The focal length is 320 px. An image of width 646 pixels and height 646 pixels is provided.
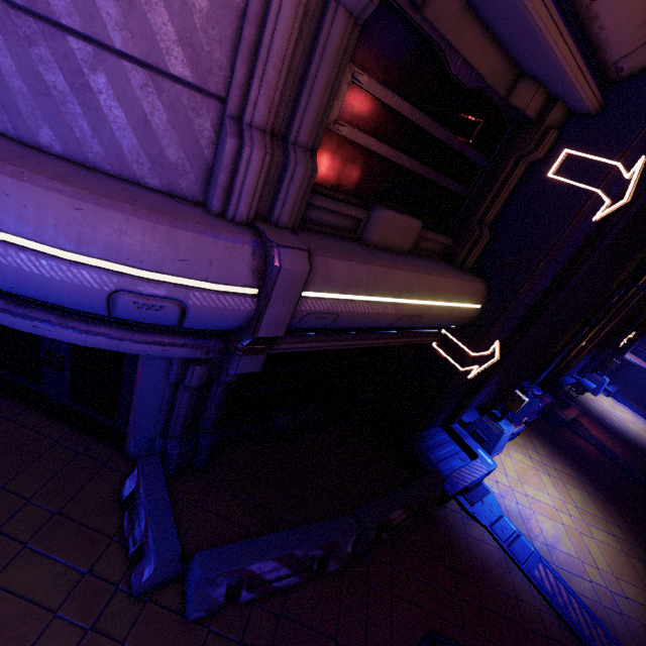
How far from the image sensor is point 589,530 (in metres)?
8.62

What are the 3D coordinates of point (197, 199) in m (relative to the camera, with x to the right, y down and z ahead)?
(-1.35, -1.33, 3.48)

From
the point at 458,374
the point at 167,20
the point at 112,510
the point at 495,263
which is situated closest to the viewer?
the point at 167,20

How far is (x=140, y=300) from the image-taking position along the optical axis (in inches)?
114

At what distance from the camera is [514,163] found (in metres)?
5.76

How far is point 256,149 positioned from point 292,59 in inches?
35.6

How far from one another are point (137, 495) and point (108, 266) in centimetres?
365

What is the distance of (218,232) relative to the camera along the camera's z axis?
3.05m

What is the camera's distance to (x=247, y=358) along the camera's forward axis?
3.96 metres

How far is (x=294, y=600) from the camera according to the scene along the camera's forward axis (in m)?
4.86

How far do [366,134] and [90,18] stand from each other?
9.66ft

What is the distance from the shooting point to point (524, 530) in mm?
7746

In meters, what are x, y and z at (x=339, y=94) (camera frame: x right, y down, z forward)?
(0.19, -2.62, 3.70)

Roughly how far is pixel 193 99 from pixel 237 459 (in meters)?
5.90

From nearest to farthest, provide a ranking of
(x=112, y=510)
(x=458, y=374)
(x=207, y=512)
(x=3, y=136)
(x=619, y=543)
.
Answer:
1. (x=3, y=136)
2. (x=112, y=510)
3. (x=207, y=512)
4. (x=458, y=374)
5. (x=619, y=543)

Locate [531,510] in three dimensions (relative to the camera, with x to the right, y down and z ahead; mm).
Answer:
(5425, 4873, 8406)

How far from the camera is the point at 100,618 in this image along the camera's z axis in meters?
3.96

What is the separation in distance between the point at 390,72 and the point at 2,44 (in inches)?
149

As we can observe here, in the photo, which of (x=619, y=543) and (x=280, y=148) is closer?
(x=280, y=148)

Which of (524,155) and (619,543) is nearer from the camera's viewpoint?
(524,155)

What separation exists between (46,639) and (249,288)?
15.2ft

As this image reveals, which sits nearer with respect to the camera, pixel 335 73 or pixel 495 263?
pixel 335 73

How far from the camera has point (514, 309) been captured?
6.41m
